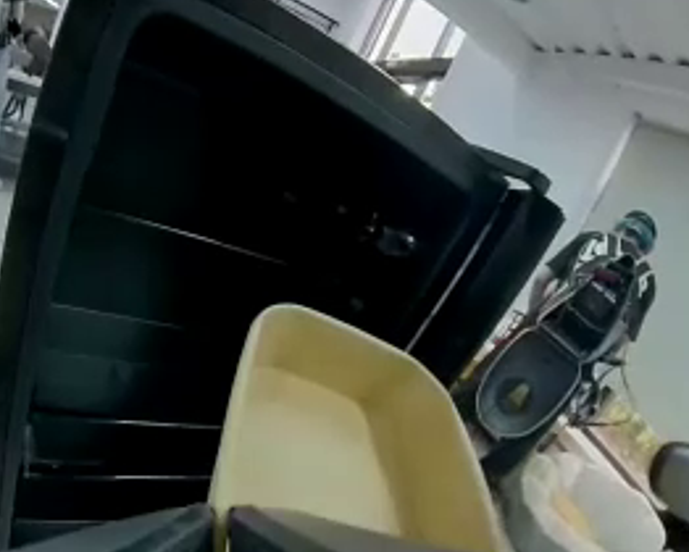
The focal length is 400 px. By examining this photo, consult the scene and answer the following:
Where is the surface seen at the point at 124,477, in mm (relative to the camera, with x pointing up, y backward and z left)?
(-230, -363, 235)

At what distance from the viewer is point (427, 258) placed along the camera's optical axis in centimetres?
40.3

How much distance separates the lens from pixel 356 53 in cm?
24.4

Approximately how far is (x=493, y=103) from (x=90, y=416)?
4.448m

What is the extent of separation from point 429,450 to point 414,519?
3.3 centimetres

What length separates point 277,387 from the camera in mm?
184

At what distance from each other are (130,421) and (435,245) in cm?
36.4

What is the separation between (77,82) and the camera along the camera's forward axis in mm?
158

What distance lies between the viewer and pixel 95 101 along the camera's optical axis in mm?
167

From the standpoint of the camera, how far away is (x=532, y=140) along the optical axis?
357.4 cm

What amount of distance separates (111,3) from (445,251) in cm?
33.2

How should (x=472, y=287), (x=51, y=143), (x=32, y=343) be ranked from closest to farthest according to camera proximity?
(x=51, y=143)
(x=32, y=343)
(x=472, y=287)

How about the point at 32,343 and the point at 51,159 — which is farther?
the point at 32,343

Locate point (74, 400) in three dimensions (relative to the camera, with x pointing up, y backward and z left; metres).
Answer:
(-0.123, -0.312, 0.257)

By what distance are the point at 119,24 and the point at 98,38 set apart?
0.012 m

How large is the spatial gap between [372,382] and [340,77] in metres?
0.183

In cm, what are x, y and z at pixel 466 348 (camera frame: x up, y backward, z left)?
(-6.7, -39.2, -11.8)

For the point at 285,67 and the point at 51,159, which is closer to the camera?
the point at 51,159

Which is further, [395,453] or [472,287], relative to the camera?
[472,287]

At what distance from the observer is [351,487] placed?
6.66 inches

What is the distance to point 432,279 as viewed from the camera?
0.398 meters

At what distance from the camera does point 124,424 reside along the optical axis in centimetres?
35.5

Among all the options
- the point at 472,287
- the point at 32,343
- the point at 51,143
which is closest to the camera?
the point at 51,143
